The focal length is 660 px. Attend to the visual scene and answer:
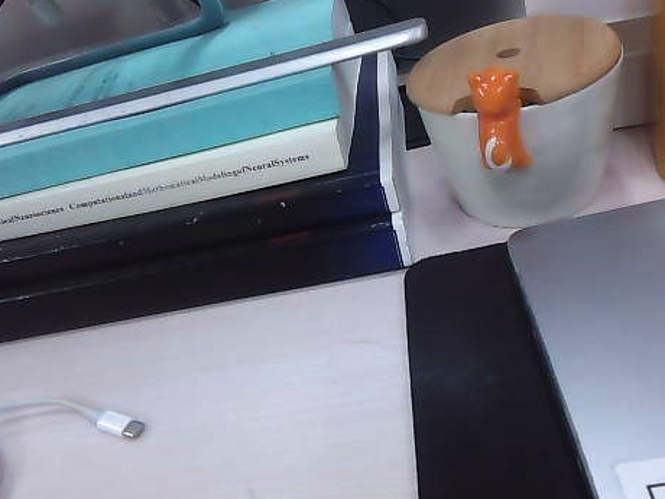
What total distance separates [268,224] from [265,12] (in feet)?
0.601

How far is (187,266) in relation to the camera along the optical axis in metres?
0.355

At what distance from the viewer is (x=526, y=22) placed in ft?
1.175

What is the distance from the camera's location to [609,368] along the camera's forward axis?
0.754 ft

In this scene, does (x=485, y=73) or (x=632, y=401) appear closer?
(x=632, y=401)

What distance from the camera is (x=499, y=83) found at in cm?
28.1

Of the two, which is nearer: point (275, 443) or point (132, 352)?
point (275, 443)

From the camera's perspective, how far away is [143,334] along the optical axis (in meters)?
0.358

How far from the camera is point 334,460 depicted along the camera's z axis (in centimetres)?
25.7

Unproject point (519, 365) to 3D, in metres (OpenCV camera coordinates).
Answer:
(0.076, 0.047, 0.266)

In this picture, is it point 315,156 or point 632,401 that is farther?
point 315,156

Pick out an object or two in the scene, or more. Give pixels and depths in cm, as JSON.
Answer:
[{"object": "black mat", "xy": [489, 447], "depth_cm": 23.9}, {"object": "orange cat", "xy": [512, 113], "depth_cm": 28.9}]

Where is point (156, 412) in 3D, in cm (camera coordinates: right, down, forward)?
(-8.1, 7.6, 30.5)

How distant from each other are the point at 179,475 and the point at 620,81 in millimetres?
317

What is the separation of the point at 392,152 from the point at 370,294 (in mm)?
78

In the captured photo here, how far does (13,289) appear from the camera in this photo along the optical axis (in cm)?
37.7

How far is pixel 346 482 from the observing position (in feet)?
0.812

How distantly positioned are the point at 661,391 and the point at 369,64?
30.9 cm
